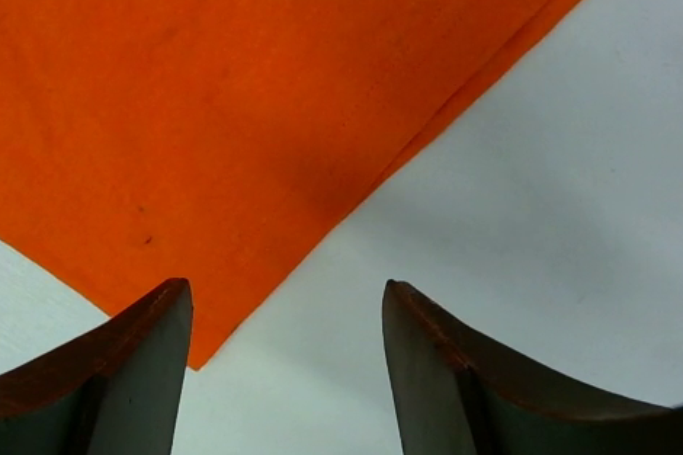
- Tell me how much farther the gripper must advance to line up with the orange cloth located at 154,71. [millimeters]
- Approximately 78 millimeters.
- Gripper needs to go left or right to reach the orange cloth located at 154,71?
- My answer: left.
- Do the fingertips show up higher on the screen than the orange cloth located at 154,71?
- No.
